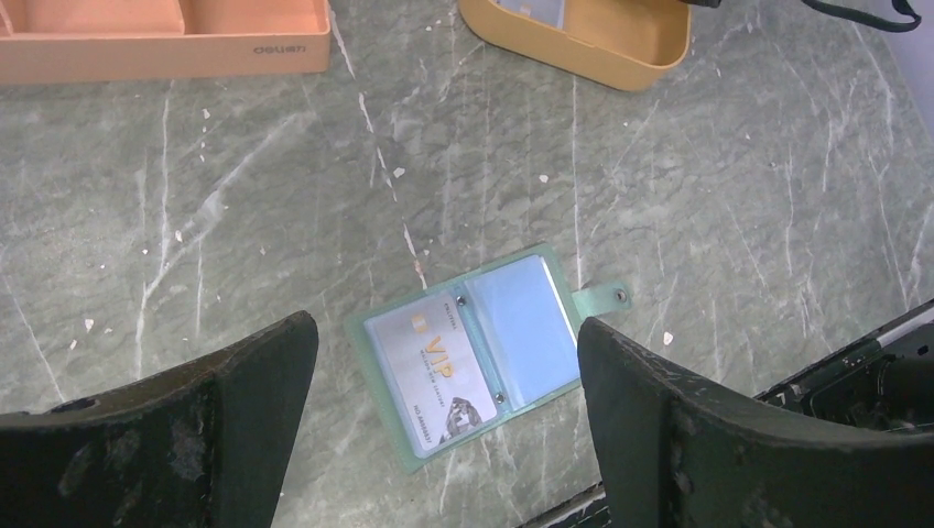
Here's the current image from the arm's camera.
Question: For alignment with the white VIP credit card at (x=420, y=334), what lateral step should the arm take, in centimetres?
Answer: Left by 2.4 cm

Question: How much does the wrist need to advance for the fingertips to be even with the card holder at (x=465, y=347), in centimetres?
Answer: 7.7 cm

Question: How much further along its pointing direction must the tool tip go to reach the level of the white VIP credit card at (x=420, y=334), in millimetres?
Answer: 79 mm

